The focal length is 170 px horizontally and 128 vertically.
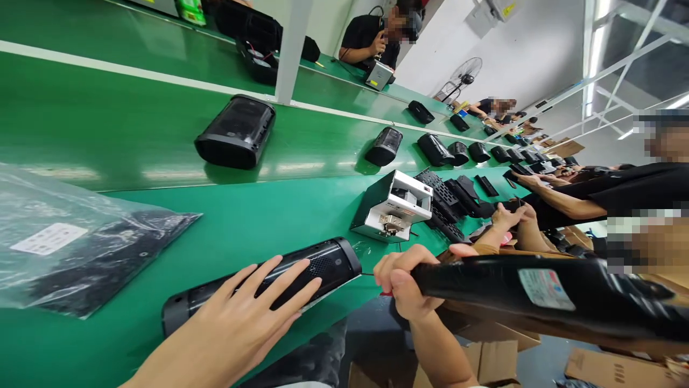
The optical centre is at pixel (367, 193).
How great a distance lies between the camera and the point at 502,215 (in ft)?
2.16

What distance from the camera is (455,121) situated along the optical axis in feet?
5.55

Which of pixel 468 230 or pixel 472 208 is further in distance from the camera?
pixel 468 230

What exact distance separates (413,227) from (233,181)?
516mm

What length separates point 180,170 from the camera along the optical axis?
0.34 metres

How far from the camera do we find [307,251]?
0.28 m

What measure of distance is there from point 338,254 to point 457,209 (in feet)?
1.88

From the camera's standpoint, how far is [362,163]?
62.8 cm

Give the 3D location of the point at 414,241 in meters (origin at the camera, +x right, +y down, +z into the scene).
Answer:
(0.145, 0.195, 0.522)

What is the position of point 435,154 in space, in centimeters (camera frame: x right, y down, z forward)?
(36.3, -27.4, 90.1)

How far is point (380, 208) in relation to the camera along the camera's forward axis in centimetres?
39.8

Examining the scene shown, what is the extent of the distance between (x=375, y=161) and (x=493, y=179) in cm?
110.1

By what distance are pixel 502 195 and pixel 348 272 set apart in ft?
4.48

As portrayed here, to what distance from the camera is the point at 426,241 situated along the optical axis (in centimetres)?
53.9

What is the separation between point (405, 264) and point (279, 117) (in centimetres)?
65.1

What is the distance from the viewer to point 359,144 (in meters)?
0.72

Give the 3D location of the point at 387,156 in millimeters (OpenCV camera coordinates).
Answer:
(71, -175, 597)

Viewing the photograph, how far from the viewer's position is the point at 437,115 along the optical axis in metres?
1.95

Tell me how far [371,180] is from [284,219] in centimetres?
32.0
